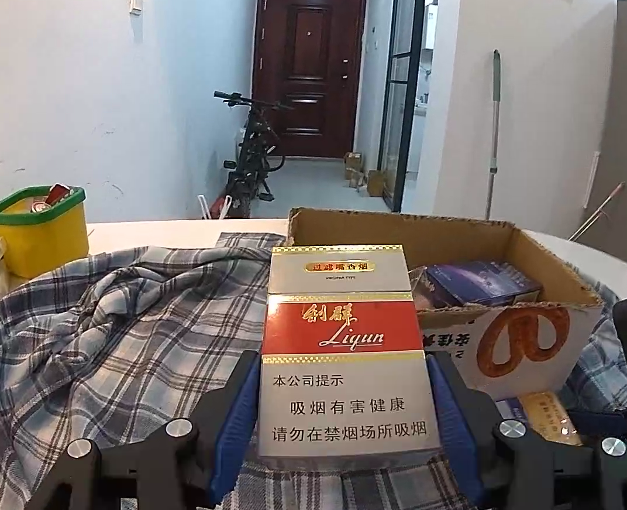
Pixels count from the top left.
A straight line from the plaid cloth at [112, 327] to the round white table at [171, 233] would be 225 millimetres long.
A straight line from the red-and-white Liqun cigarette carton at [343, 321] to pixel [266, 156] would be 2581 millimetres long.
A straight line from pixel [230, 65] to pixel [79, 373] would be 2897 millimetres long.
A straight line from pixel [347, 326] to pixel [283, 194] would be 2879 millimetres long.
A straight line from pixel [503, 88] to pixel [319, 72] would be 2778 millimetres long.
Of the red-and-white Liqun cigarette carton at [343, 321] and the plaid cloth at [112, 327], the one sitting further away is the plaid cloth.
